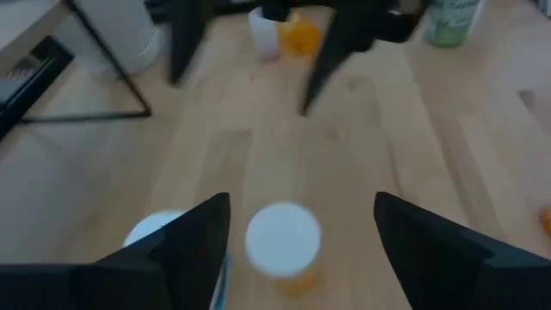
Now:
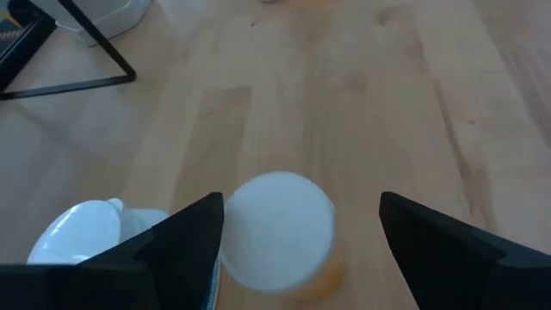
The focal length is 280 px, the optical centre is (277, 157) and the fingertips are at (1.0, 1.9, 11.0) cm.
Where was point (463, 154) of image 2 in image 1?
[403, 193]
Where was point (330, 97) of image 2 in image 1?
[312, 144]
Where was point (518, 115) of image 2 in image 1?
[439, 167]
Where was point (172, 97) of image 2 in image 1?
[185, 134]
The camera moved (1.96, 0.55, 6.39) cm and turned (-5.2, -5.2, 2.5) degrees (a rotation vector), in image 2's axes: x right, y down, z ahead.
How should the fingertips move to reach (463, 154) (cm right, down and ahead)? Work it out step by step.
In image 1: (403, 193)
Lens distortion: small
Corrected for the turn = (403, 193) rotated by (5.2, 5.2, -2.5) degrees = (435, 162)
Disparity in x = 435 − 463 = -28 px
Pixels from centre = 435 − 277 = 158 px
Depth = (focal length × move right − pixels from centre × move ahead) ÷ disparity = (280 × 1.96 − 158 × 6.39) ÷ (-28) = (548.8 − 1009.62) ÷ (-28) = -460.82 ÷ (-28) = 16.5 cm
Right of the camera = (x − centre x) × depth ÷ focal length = (463 − 277) × 16.5 ÷ 280 = 11.0 cm
Down from the camera = (y − centre y) × depth ÷ focal length = (154 − 157) × 16.5 ÷ 280 = -0.2 cm
Offset = (right, down, depth) − fingertips = (11.0, -0.2, 16.5) − (1.0, 1.9, 11.0) = (10.0, -2.1, 5.5) cm
If I closed now, would that point be between the fingertips? no
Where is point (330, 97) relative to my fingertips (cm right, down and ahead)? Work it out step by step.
In image 1: (312, 144)
Lens distortion: small
Corrected for the turn = (312, 144) rotated by (5.2, 5.2, -2.5) degrees = (337, 116)
Disparity in y = 116 − 97 = 19 px
Pixels from centre = 116 − 157 = -41 px
Depth = (focal length × move down − pixels from centre × move ahead) ÷ disparity = (280 × 0.55 − (-41) × 6.39) ÷ 19 = (154 − (-261.99)) ÷ 19 = 415.99 ÷ 19 = 21.9 cm
Right of the camera = (x − centre x) × depth ÷ focal length = (330 − 277) × 21.9 ÷ 280 = 4.1 cm
Down from the camera = (y − centre y) × depth ÷ focal length = (97 − 157) × 21.9 ÷ 280 = -4.7 cm
Offset = (right, down, depth) − fingertips = (4.1, -4.7, 21.9) − (1.0, 1.9, 11.0) = (3.1, -6.6, 10.9) cm
If I closed now, would that point be between the fingertips? no
